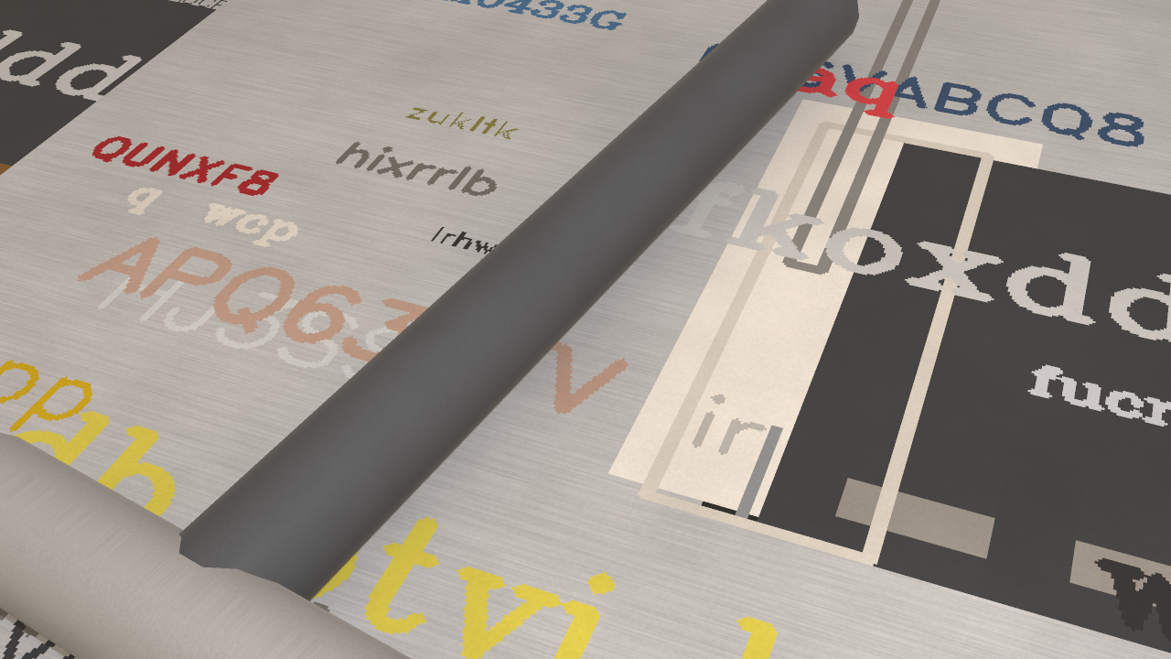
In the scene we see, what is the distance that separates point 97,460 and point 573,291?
105mm

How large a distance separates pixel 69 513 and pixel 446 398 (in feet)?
0.230

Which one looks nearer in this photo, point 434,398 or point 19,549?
point 19,549

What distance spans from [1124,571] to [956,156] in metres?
0.140

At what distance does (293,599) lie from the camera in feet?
0.682

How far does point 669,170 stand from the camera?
303 mm

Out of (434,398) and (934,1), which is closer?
(434,398)

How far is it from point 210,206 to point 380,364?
0.109 metres

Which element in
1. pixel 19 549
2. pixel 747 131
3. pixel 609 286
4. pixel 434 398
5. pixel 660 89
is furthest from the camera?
pixel 660 89

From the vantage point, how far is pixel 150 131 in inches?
14.14

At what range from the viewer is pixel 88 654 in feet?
0.690

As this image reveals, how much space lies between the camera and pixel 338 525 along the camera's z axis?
0.226m

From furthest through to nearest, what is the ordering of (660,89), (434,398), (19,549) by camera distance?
(660,89)
(434,398)
(19,549)

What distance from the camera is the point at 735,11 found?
40.8 centimetres

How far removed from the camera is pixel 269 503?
22.1cm

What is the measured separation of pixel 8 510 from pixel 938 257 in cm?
21.3

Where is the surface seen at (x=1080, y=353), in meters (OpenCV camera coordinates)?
(0.111, 0.005, 0.284)

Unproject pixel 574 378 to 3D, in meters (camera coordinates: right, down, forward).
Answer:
(-0.003, 0.011, 0.280)

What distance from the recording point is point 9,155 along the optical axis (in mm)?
351

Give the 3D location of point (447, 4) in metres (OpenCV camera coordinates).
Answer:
(-0.045, -0.106, 0.415)

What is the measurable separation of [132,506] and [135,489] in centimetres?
3.4

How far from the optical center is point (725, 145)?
0.321 m
